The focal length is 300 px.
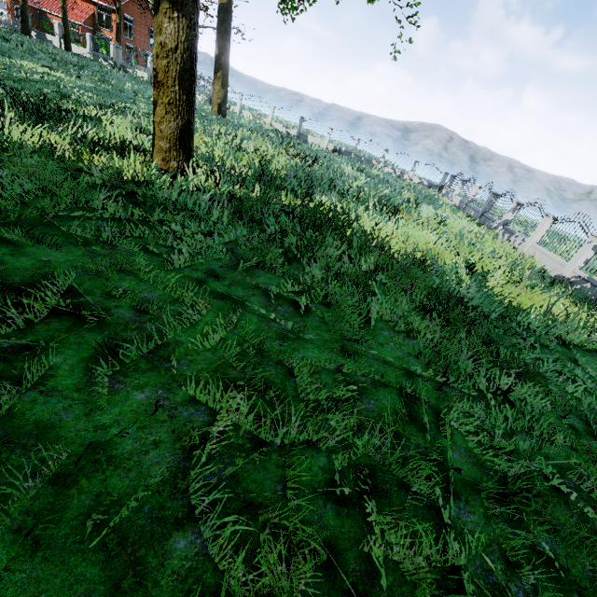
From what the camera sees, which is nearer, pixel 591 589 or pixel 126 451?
pixel 126 451

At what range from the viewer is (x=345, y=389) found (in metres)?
3.42

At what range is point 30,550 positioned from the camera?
5.51ft

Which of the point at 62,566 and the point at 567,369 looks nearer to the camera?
the point at 62,566

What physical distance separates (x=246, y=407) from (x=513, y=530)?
2.59 metres

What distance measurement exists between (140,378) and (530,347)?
7202 millimetres

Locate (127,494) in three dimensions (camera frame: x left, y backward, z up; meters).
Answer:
(1.16, -2.03, -1.33)

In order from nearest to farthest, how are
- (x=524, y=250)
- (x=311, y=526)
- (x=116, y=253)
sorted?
(x=311, y=526), (x=116, y=253), (x=524, y=250)

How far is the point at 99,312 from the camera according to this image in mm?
3283

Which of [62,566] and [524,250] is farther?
[524,250]

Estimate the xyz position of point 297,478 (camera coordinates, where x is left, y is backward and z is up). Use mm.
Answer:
(12, -2482, -1493)

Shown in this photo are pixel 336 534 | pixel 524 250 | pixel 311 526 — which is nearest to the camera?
pixel 311 526

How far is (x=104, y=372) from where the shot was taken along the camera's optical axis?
2662 millimetres

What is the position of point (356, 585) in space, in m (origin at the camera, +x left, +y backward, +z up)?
(-0.39, -2.02, -1.94)

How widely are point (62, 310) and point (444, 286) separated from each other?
7057 millimetres

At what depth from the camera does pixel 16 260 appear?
3.54 meters

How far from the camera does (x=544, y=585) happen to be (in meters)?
2.39

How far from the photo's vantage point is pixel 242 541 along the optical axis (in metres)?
2.02

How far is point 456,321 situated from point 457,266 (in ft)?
12.6

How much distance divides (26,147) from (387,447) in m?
8.35

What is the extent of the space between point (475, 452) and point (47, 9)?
206 feet

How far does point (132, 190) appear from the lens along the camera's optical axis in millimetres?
6418

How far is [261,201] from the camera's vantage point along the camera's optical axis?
26.7ft
